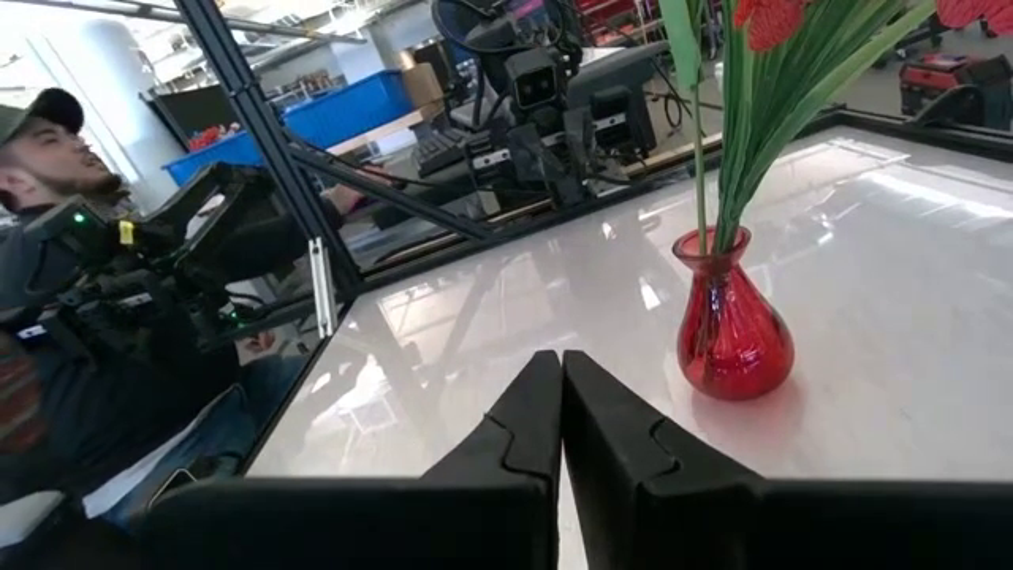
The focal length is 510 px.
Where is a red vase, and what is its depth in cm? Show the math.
Pixel: (732, 334)
Opposite edges: (684, 316), (775, 312)
Span in pixels = √((775 - 684)² + (316 - 312)²) = 91 px
True span ≈ 5.3 cm
Depth = focal length × true span / span in pixels = 510 × 5.3 / 91 = 29.7 cm
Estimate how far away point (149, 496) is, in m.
0.373
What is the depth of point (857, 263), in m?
0.401
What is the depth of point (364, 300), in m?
0.749
